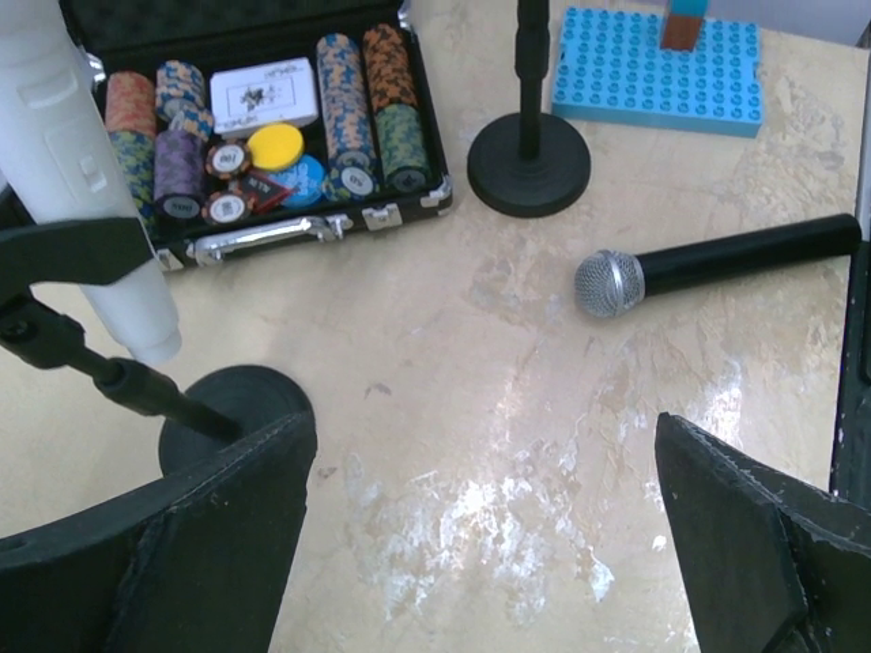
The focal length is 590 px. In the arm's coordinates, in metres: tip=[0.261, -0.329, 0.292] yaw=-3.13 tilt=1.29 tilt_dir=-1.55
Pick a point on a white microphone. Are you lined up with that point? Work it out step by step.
White microphone: at (7, 61)
Spot straight below the gripper: (515, 544)
Error right in the picture ≈ -0.135 m
Error up in the picture ≈ 0.098 m
Picture right, in the arm's axes = (cos(yaw), sin(yaw)) = (cos(-3.13), sin(-3.13)) = (-1.000, -0.012)
Picture up, in the arm's axes = (-sin(yaw), cos(yaw)) = (0.012, -1.000)
Move = error right * picture right + error up * picture up = -0.135 * (-1.000, -0.012) + 0.098 * (0.012, -1.000) = (0.136, -0.096) m
Goal = tip + move = (0.261, -0.329) + (0.136, -0.096) = (0.397, -0.425) m
Length of the move = sqrt(0.136^2 + (-0.096)^2) = 0.166 m
Lined up (within 0.02 m)? 0.166 >= 0.02, so no
